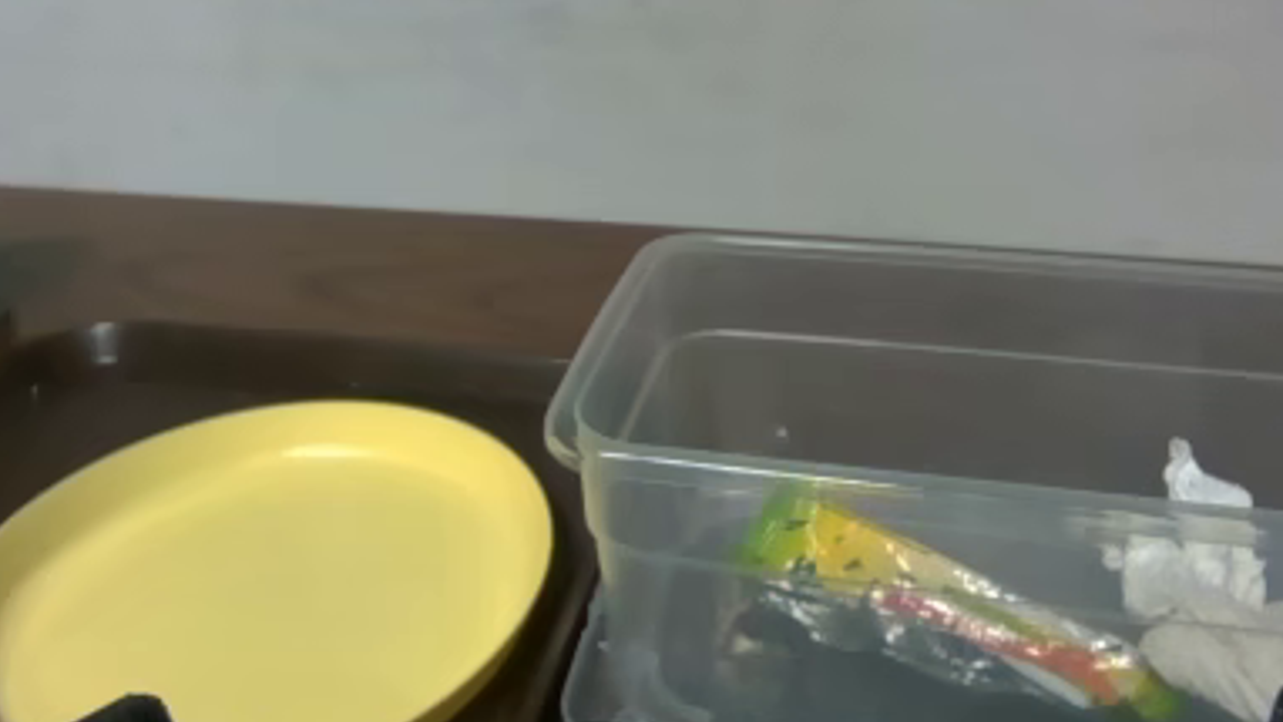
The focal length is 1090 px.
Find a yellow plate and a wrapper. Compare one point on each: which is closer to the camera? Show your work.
Yellow plate: at (280, 569), depth ≈ 36.5 cm
Wrapper: at (861, 582), depth ≈ 27.7 cm
Comparison: 27.7 < 36.5
Closer: wrapper
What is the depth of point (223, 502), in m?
0.40
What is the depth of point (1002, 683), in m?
0.29
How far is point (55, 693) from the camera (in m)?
0.32
